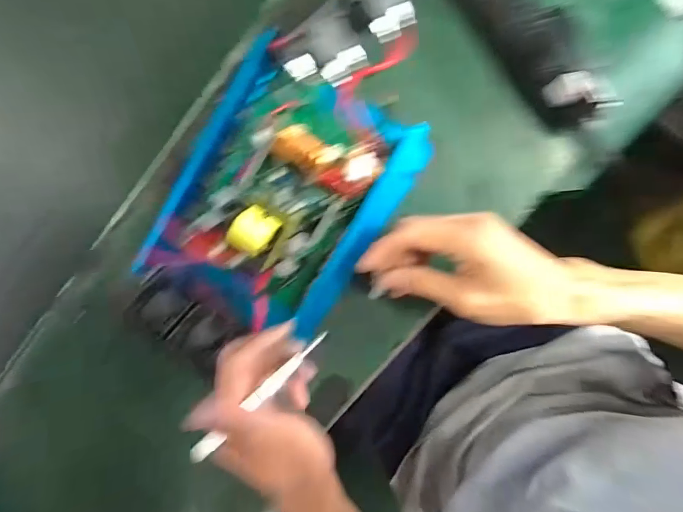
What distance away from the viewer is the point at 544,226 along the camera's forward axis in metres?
0.836

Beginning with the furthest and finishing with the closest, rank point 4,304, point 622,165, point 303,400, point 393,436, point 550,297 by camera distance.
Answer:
point 4,304 > point 622,165 > point 393,436 > point 303,400 > point 550,297

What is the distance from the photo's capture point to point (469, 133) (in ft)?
1.194

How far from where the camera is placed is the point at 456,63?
0.347 metres

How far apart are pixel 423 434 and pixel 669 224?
0.815 m

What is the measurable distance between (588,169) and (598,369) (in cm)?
20.9

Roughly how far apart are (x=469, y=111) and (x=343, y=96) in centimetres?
11.5

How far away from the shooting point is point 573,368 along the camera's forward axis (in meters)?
0.415

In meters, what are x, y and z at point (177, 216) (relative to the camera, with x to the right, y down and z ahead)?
(-0.134, -0.033, 0.329)

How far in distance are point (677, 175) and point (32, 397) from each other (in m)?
1.172

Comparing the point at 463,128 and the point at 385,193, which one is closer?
the point at 385,193

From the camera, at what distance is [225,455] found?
0.239 meters

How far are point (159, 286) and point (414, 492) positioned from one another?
35.5 centimetres

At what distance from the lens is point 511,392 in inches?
16.98

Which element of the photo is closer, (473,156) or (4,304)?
(473,156)

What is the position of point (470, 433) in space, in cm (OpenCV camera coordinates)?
(13.7, 18.9, 42.9)

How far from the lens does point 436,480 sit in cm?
44.0

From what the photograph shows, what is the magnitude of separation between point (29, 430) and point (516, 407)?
0.510 meters

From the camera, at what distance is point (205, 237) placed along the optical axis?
0.344 metres

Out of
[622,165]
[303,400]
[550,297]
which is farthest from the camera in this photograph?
[622,165]

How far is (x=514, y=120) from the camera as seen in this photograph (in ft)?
1.142

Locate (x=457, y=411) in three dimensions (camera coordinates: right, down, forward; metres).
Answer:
(0.132, 0.176, 0.456)
